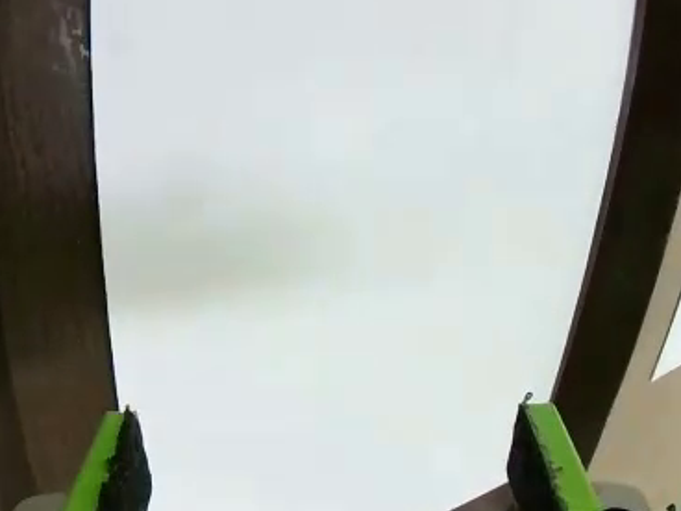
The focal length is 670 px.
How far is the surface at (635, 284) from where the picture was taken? 0.294 meters
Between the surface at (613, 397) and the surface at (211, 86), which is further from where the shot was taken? the surface at (613, 397)
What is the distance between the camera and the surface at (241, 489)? 0.241 meters
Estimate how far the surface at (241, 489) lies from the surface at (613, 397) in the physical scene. 0.194 meters
